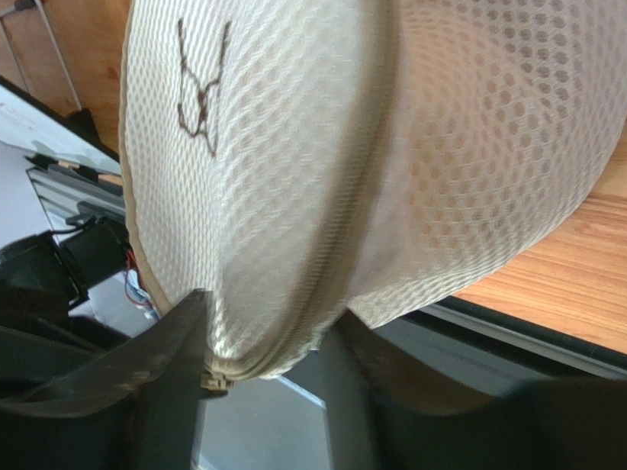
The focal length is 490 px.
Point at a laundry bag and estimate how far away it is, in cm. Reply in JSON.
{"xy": [297, 140], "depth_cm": 11.5}
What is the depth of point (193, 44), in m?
0.15
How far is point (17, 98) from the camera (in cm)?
32.1
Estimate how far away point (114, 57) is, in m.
0.40
